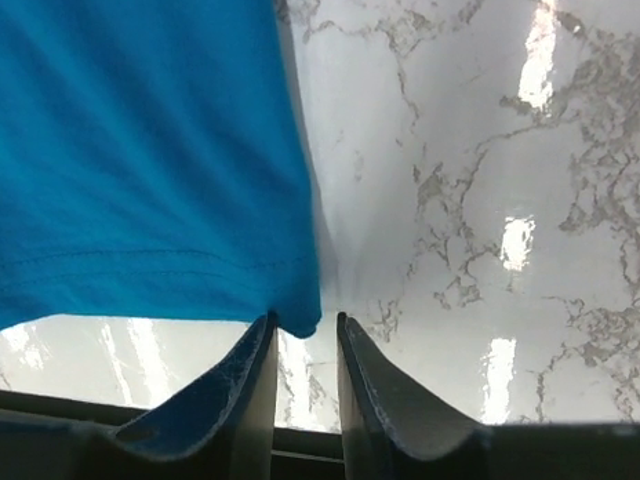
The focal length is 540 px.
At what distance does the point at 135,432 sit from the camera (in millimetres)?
71

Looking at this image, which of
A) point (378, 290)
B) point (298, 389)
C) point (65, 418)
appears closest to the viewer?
point (378, 290)

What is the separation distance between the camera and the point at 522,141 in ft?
0.411

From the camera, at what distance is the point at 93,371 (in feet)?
0.645

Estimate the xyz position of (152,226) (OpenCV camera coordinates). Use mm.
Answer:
(-49, -4, 157)

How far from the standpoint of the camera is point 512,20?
114 mm

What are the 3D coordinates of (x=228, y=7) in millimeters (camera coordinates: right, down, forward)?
(-21, -53, 123)

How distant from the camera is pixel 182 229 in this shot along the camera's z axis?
15.5 centimetres

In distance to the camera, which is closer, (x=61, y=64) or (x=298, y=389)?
(x=61, y=64)

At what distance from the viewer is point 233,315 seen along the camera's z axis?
16.5cm

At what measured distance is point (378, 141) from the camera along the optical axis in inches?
5.22

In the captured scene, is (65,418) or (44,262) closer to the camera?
(44,262)

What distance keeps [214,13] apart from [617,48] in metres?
0.088

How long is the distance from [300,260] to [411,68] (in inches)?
2.26

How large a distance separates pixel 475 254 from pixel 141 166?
0.092 meters

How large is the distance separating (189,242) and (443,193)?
7.3 centimetres

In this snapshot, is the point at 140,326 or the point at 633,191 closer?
the point at 633,191

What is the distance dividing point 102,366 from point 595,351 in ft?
0.532

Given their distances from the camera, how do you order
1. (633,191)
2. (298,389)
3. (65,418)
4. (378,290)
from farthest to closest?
(65,418), (298,389), (378,290), (633,191)

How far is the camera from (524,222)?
13.4 centimetres

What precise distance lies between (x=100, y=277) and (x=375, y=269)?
0.087 m

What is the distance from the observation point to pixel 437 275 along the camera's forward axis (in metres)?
0.146

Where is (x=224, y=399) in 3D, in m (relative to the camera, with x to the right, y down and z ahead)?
(-0.016, 0.026, 0.088)
